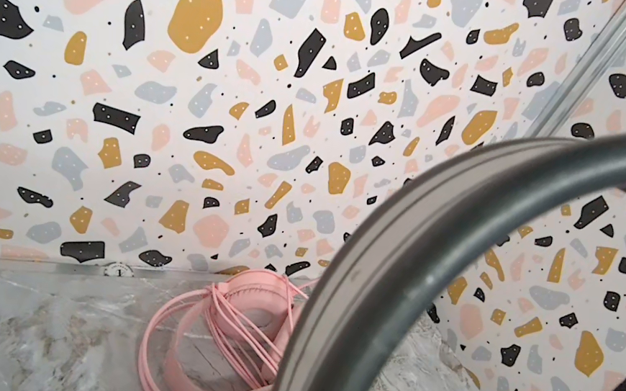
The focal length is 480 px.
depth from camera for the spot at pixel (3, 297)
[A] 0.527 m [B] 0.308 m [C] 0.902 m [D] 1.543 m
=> [A] 0.527 m
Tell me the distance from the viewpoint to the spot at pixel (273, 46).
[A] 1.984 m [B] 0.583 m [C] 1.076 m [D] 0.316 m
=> [B] 0.583 m
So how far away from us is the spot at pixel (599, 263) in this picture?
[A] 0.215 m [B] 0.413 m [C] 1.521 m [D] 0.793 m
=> [D] 0.793 m
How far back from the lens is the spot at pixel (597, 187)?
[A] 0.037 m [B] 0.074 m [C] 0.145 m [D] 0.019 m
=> [B] 0.074 m
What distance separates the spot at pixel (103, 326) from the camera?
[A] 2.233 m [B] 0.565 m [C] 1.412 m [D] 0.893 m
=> [B] 0.565 m
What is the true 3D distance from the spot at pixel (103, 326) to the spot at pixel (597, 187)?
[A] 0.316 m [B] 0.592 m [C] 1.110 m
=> [B] 0.592 m
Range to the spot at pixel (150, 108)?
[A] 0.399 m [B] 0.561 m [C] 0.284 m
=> [B] 0.561 m
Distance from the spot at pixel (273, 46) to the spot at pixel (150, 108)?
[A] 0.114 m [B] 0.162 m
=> [B] 0.162 m
